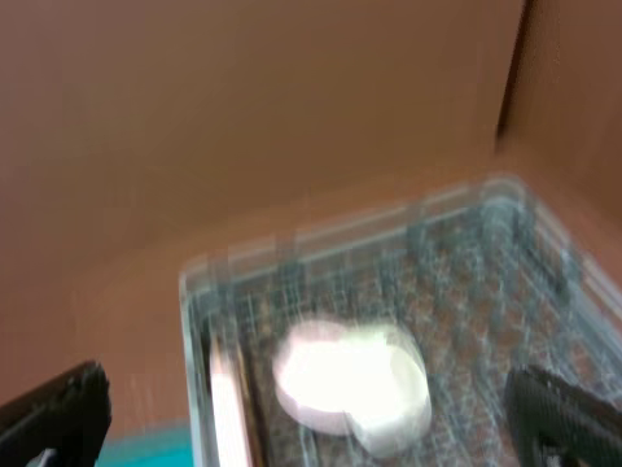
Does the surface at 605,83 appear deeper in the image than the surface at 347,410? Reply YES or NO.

YES

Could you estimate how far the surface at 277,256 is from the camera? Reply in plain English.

I'd estimate 581 millimetres.

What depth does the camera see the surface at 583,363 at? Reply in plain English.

Its depth is about 502 millimetres.

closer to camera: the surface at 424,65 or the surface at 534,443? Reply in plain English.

The surface at 534,443 is nearer the lens.

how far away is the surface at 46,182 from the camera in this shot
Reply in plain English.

That's 598 millimetres.

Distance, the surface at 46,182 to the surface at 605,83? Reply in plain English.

Straight line: 801 millimetres.

